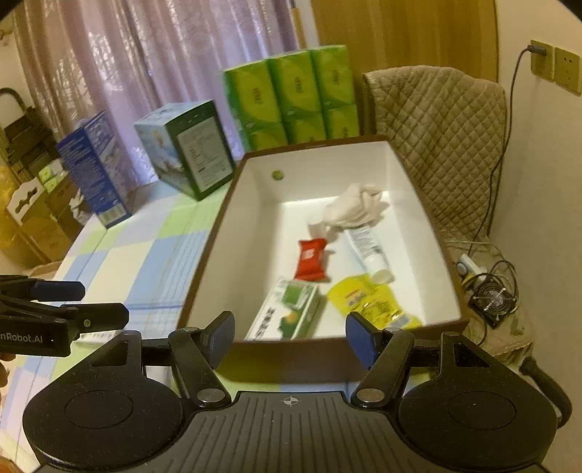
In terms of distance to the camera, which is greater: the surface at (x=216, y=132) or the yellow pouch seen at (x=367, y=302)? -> surface at (x=216, y=132)
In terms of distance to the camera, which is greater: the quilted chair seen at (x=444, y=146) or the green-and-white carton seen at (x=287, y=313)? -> quilted chair
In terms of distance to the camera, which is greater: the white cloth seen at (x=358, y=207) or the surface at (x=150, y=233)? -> surface at (x=150, y=233)
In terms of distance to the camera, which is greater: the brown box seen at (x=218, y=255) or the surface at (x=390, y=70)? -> surface at (x=390, y=70)
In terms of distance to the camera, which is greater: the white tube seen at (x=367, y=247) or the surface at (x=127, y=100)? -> surface at (x=127, y=100)
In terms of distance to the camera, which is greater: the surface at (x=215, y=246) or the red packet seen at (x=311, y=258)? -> red packet seen at (x=311, y=258)
